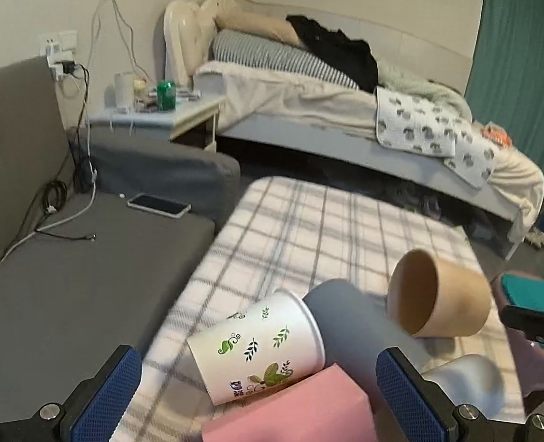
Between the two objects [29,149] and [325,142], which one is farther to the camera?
[325,142]

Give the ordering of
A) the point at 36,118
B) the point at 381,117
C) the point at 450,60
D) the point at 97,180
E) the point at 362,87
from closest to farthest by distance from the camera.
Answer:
the point at 36,118
the point at 97,180
the point at 381,117
the point at 362,87
the point at 450,60

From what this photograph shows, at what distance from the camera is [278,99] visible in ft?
4.34

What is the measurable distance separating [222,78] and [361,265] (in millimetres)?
1272

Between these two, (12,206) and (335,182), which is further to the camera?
(335,182)

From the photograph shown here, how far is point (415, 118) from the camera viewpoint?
1.23 m

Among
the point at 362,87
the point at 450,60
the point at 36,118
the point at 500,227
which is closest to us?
the point at 36,118

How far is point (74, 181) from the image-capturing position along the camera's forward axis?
746mm

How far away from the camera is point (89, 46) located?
0.80m

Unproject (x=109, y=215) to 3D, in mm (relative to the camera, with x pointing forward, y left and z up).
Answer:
(690, 418, 27)

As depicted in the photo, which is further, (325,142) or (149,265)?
(325,142)

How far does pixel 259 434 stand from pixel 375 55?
7.057ft

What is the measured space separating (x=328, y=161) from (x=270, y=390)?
5.407ft

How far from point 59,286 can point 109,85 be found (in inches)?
35.06

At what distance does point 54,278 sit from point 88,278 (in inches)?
3.30

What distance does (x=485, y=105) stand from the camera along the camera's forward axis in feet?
7.38

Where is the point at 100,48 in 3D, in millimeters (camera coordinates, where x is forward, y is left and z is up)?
(854, 626, 691)

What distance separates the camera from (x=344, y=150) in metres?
1.35

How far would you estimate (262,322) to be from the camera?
18.6cm

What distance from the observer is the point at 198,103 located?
3.678ft

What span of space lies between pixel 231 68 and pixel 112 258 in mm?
1155

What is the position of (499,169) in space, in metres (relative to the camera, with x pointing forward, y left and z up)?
(1.175, -1.154, 0.314)

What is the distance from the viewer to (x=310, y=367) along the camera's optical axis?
182mm
